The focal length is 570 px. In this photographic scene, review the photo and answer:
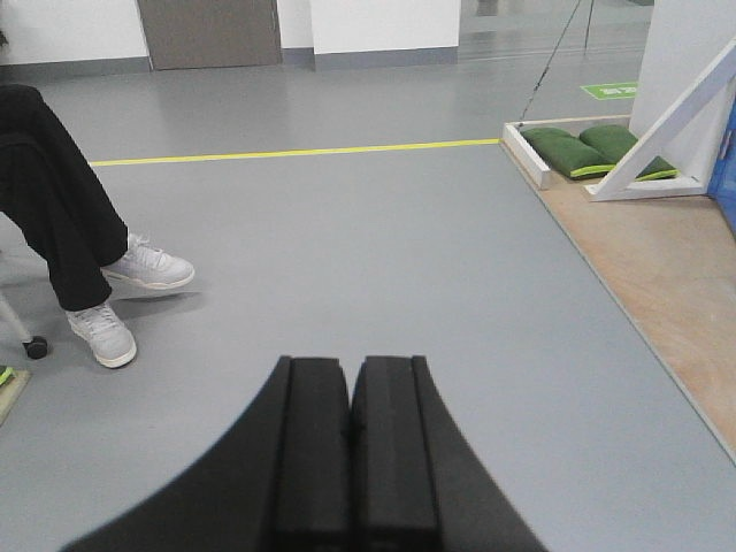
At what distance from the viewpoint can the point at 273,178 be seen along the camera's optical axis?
7.570 feet

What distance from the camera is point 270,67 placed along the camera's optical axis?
12.678 feet

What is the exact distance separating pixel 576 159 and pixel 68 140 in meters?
1.670

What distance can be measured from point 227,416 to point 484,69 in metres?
2.920

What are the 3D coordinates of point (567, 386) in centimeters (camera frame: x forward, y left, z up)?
(126.9, -47.3, -30.3)

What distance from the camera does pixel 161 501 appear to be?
0.278 ft

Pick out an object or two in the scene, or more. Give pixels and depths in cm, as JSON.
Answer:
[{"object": "door", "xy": [727, 173], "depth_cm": 183.2}]

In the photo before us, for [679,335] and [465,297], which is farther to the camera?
[465,297]

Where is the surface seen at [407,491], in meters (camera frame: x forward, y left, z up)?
(0.089, -0.008, -0.038)

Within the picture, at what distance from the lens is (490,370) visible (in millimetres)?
1325

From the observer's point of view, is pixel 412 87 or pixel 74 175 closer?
pixel 74 175

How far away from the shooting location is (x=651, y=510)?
39.75 inches

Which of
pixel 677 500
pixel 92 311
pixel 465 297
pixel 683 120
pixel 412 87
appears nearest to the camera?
pixel 677 500

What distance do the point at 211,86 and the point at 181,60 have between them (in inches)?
22.09

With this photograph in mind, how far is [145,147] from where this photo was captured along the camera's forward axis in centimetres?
269.0

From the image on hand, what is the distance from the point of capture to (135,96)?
344.0 centimetres

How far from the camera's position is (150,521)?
8.0cm

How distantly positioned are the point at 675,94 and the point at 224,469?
2388 millimetres
